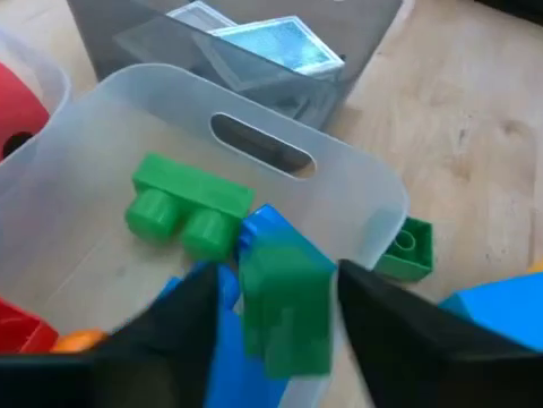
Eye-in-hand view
Is the blue brick at (272, 227) more than 18 centimeters distant from the gripper fingertips along a straight line?
A. Yes
B. No
=> B
To get the green brick at (286, 306) onto the blue brick at (272, 227), is the required image direction down or up?
A. down
B. up
=> B
Is the blue brick at (272, 227) a place that the green brick at (286, 306) reaches by moving closer to the camera or farther from the camera?
A. closer
B. farther
=> B
